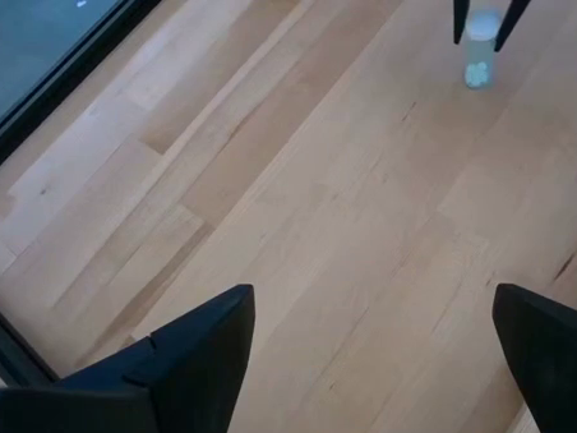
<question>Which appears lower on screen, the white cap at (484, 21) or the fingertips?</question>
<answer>the fingertips</answer>
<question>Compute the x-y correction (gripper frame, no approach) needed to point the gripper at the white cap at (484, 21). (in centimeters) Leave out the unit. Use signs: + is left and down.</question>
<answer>-10.1, -10.0</answer>
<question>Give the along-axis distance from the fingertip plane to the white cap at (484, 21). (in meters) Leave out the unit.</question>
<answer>0.243</answer>
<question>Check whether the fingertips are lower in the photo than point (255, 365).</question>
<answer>no</answer>
